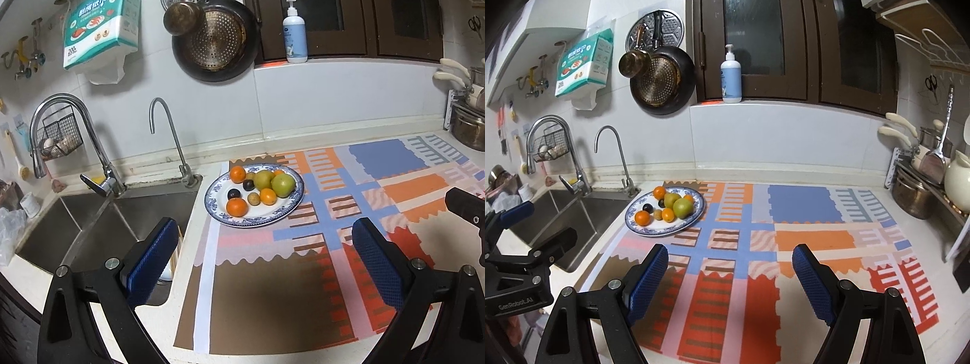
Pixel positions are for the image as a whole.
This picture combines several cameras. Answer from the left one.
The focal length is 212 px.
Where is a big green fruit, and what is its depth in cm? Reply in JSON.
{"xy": [283, 185], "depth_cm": 41.8}
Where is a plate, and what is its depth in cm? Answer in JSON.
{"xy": [218, 197], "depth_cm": 45.9}
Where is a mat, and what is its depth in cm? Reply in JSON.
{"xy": [267, 297], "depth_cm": 25.1}
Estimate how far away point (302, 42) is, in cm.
49.8
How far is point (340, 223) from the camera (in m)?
0.353
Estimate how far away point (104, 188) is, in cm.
48.9
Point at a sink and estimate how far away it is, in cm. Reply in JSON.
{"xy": [106, 228], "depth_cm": 42.7}
